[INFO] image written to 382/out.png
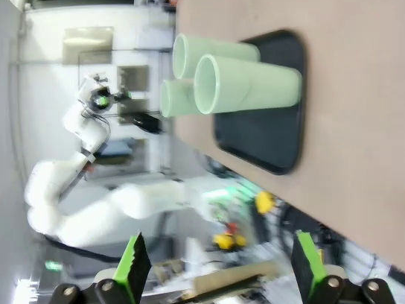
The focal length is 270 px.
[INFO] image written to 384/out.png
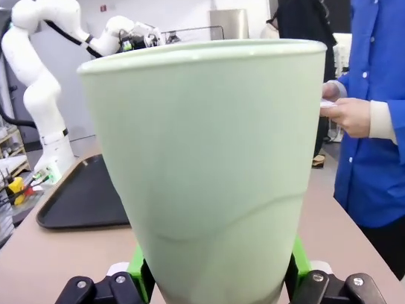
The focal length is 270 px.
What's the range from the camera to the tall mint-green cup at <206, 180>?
6.7cm, roughly.
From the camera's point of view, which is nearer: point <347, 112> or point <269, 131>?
Should be point <269, 131>.
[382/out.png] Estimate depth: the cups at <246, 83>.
I'd say 36.3cm.
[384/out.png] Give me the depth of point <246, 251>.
Somewhere near 8.3cm.
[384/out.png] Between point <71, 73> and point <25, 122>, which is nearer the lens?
Point <25, 122> is the nearer one.
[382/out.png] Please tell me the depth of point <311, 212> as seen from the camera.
I'd estimate 41.5cm.
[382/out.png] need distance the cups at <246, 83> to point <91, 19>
Close to 426.5cm.
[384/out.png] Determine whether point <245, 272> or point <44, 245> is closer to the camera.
Point <245, 272> is closer.
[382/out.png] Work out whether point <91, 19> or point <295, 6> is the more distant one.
Point <91, 19> sits farther back.
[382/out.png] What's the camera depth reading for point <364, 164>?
31.3cm, roughly.
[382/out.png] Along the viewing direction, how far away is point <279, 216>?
69.2cm, roughly.
